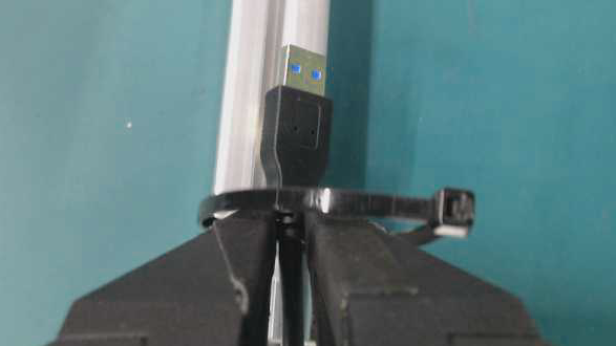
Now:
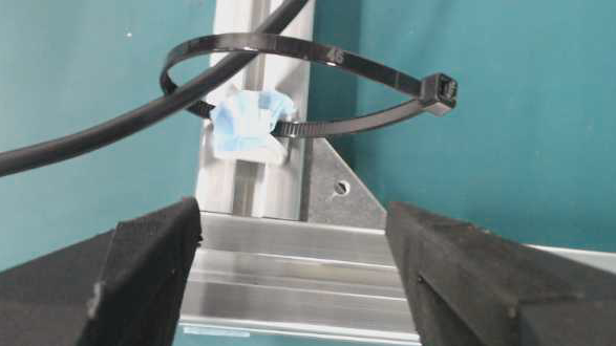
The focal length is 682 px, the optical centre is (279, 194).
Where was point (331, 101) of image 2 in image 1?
hidden
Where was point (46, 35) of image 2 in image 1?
[42, 124]
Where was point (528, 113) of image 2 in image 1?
[546, 205]
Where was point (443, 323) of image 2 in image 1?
on the gripper
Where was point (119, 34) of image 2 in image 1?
[118, 123]
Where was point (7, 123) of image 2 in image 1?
[1, 222]
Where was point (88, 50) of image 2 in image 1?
[86, 141]
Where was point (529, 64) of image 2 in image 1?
[546, 151]
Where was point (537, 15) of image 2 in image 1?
[554, 98]
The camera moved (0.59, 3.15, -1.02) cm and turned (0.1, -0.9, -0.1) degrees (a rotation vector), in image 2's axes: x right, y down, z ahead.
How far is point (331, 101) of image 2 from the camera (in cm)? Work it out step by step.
In image 1: hidden, so can't triangulate
Estimated depth ≈ 22.9 cm
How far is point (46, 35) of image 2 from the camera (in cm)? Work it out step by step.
In image 1: (42, 124)
Lens distortion: small
Corrected for the turn = (42, 124) rotated by (-0.1, 0.9, 0.1) degrees = (54, 125)
Disparity in y = 125 − 35 = 90 px
Pixels from centre = 125 − 194 = -69 px
Depth = (focal length × move down − pixels from centre × move ahead) / disparity = (682 × 3.15 − (-69) × (-1.02)) / 90 = (2148.3 − 70.38) / 90 = 2077.92 / 90 = 23.1 cm
